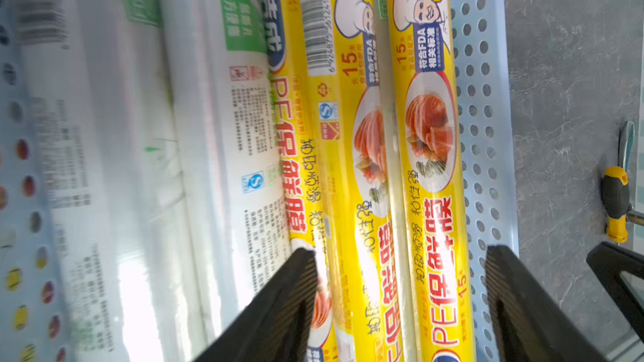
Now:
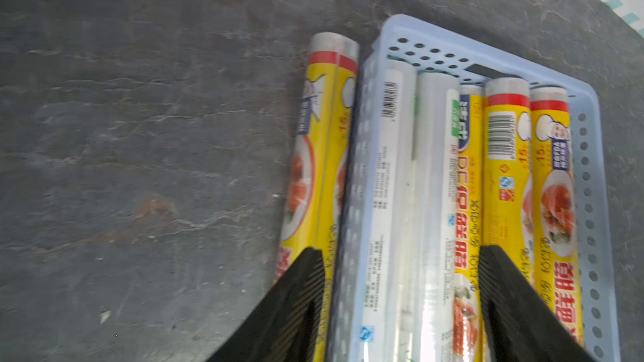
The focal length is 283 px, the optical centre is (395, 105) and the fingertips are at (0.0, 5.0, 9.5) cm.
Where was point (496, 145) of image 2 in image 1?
[312, 52]
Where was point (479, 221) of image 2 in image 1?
[316, 167]
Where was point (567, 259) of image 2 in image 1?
[441, 193]
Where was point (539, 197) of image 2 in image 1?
[403, 116]
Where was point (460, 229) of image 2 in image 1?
[291, 182]
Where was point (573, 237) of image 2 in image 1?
[450, 162]
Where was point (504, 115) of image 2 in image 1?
out of view
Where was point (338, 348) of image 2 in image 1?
out of view
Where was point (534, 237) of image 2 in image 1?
[390, 177]
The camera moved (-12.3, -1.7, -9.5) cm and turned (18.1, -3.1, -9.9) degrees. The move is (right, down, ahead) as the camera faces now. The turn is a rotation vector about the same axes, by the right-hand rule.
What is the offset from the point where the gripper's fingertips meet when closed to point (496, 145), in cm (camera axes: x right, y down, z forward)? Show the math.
Match in image 1: (312, 52)
Lens distortion: small
Corrected for the turn = (312, 52) rotated by (-18.1, 3.1, 9.9) degrees = (332, 130)
Disparity in x = 332 − 496 = -164 px
Pixels from centre = 332 − 395 = -63 px
Depth = (focal length × move right − pixels from centre × move ahead) ÷ disparity = (283 × (-12.3) − (-63) × (-9.5)) ÷ (-164) = (-3480.9 − 598.5) ÷ (-164) = -4079.4 ÷ (-164) = 24.9 cm
Right of the camera ≈ 8.8 cm
Down from the camera ≈ 3.2 cm
Offset = (right, down, depth) − fingertips = (8.8, 3.2, 24.9) − (0.0, 5.0, 9.5) = (8.8, -1.8, 15.4) cm
Is that point where the fingertips would close? no
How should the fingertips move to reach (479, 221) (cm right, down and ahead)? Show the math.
Match in image 1: (316, 167)
Lens distortion: small
Corrected for the turn = (316, 167) rotated by (-18.1, 3.1, 9.9) degrees = (305, 253)
Disparity in x = 305 − 479 = -174 px
Pixels from centre = 305 − 395 = -90 px
Depth = (focal length × move right − pixels from centre × move ahead) ÷ disparity = (283 × (-12.3) − (-90) × (-9.5)) ÷ (-174) = (-3480.9 − 855) ÷ (-174) = -4335.9 ÷ (-174) = 24.9 cm
Right of the camera ≈ 7.3 cm
Down from the camera ≈ 9.5 cm
Offset = (right, down, depth) − fingertips = (7.3, 9.5, 24.9) − (0.0, 5.0, 9.5) = (7.3, 4.5, 15.4) cm
Is that point where the fingertips would close? no
